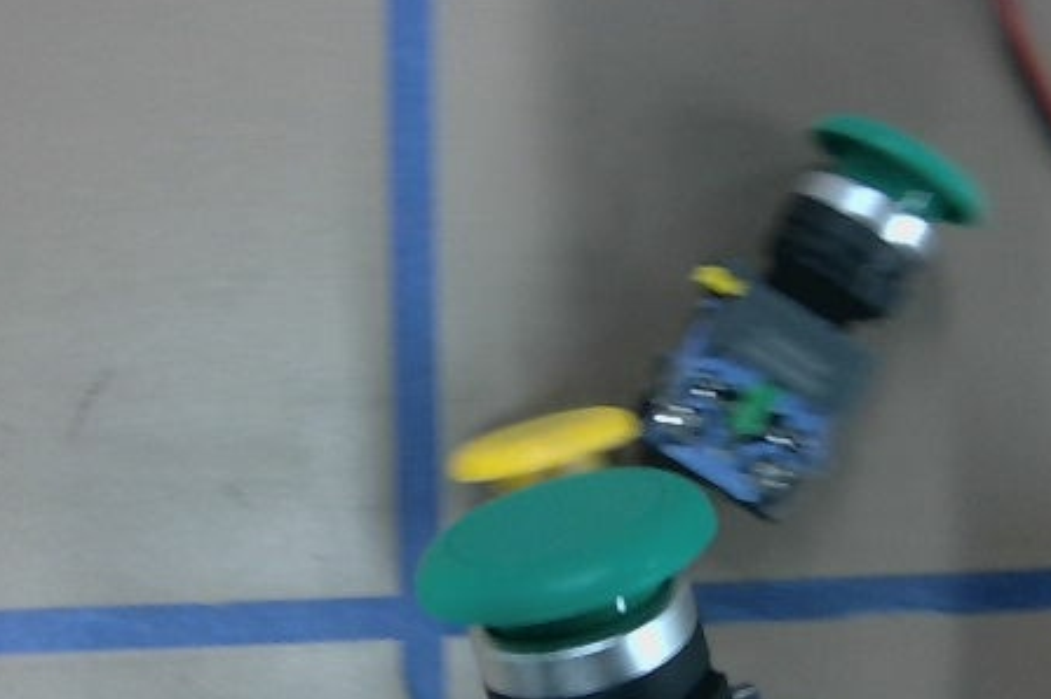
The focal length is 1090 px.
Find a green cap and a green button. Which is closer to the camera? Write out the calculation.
Green cap: pixel (873, 155), depth ≈ 21.3 cm
Green button: pixel (578, 545), depth ≈ 14.2 cm
Comparison: 14.2 < 21.3
Answer: green button
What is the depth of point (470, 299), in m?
0.239
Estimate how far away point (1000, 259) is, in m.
0.247
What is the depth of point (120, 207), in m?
0.232
